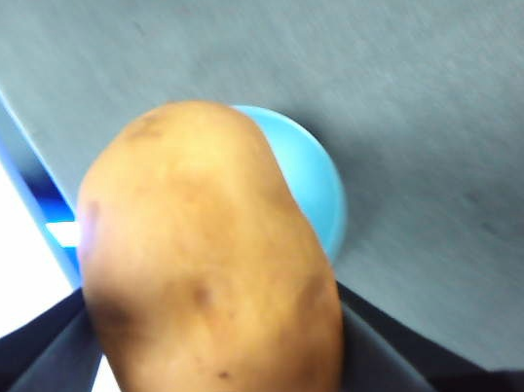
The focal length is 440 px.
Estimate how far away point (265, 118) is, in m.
0.265
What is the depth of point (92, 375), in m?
0.112
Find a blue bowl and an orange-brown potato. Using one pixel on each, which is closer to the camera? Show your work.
Blue bowl: pixel (309, 171), depth: about 28.4 cm
Orange-brown potato: pixel (211, 299), depth: about 8.2 cm
Compare the depths: 8.2 < 28.4
Closer to the camera: orange-brown potato
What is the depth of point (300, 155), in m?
0.280
